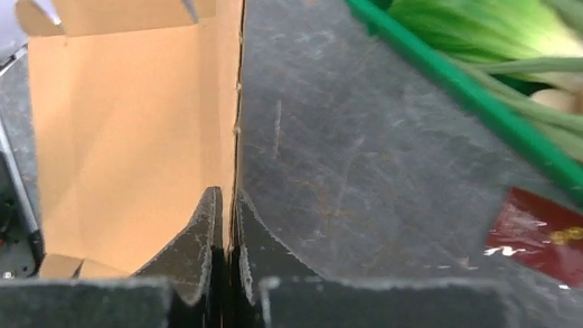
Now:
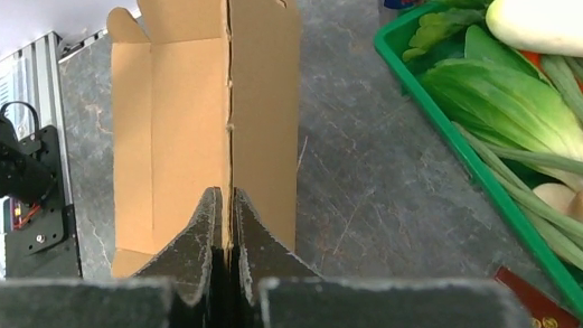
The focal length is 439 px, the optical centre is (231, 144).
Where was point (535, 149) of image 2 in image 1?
[523, 56]
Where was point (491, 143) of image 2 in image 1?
[475, 62]
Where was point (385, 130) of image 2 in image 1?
[360, 76]
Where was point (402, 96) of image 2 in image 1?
[369, 38]
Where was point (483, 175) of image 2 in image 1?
[479, 94]
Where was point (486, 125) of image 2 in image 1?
[466, 44]
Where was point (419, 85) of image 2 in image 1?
[389, 18]
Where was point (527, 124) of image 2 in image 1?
[510, 32]
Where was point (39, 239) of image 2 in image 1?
[8, 275]
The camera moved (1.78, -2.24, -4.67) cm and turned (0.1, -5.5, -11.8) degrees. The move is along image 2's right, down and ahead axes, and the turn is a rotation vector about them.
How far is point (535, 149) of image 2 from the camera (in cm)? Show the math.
Same point in image 1: (523, 56)
Lens distortion: small
Corrected for the turn = (523, 56) rotated by (-0.1, 5.5, 11.8) degrees = (601, 121)
Parallax in x = 601 - 535 = 66 px
Pixels from centre = 601 - 231 = 370 px
Depth = (focal length * move right - pixels from centre * move ahead) / parallax = (439 * 1.78 - 370 * (-4.67)) / 66 = (781.42 - (-1727.9)) / 66 = 2509.32 / 66 = 38.0 cm
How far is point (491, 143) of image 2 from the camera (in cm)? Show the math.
Same point in image 1: (475, 62)
Lens distortion: small
Corrected for the turn = (475, 62) rotated by (-0.1, 5.5, 11.8) degrees = (546, 117)
Parallax in x = 546 - 491 = 55 px
Pixels from centre = 546 - 231 = 315 px
Depth = (focal length * move right - pixels from centre * move ahead) / parallax = (439 * 1.78 - 315 * (-4.67)) / 55 = (781.42 - (-1471.05)) / 55 = 2252.47 / 55 = 41.0 cm
